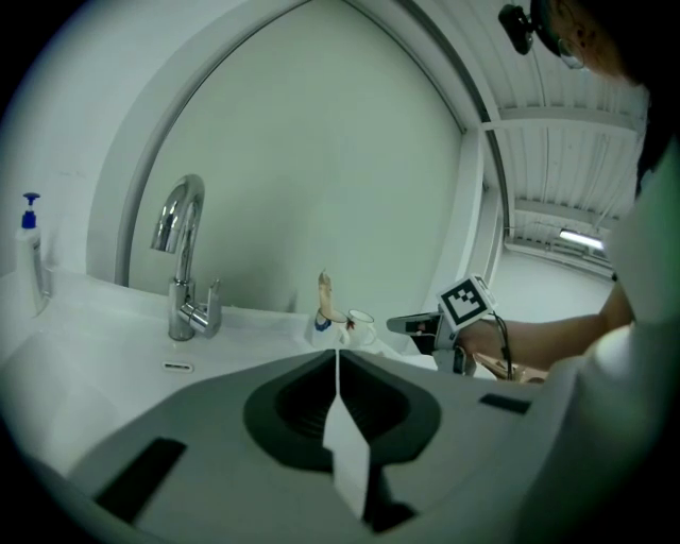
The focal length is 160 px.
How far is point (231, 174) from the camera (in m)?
0.34
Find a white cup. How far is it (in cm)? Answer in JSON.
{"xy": [329, 332], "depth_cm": 35.5}
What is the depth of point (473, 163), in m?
0.94
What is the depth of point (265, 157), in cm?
37.5
